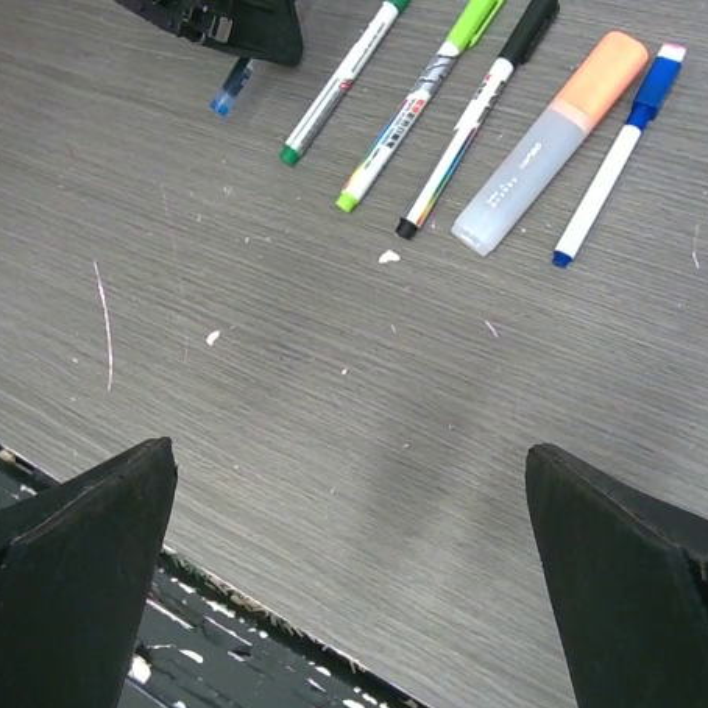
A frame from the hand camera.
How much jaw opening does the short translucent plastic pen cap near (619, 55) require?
2.3 centimeters

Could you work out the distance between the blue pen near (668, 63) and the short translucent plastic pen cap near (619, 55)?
2.1 centimeters

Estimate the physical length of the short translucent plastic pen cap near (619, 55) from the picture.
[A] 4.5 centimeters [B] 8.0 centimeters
A

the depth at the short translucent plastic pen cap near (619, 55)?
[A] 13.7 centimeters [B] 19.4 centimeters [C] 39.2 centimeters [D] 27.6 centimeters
D

